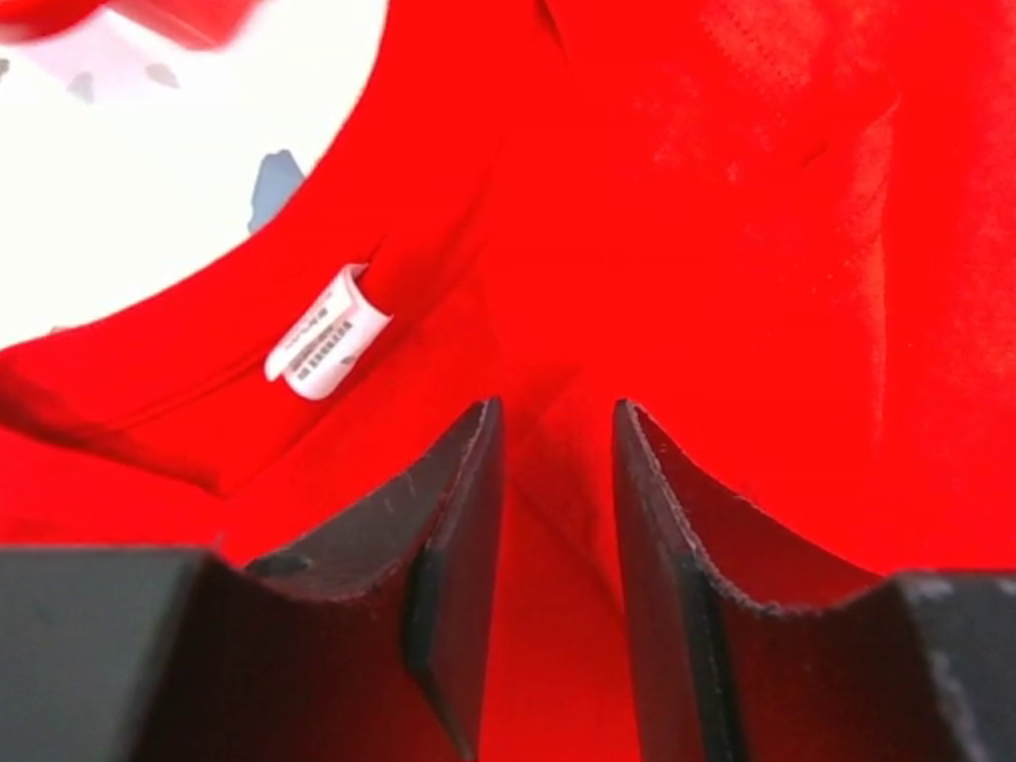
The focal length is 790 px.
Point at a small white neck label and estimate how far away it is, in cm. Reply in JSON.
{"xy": [339, 327], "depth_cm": 15.9}
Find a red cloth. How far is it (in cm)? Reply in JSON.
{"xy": [779, 141], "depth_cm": 17.0}
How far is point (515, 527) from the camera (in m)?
0.173
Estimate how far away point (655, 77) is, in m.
0.170
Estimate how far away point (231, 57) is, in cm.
17.8
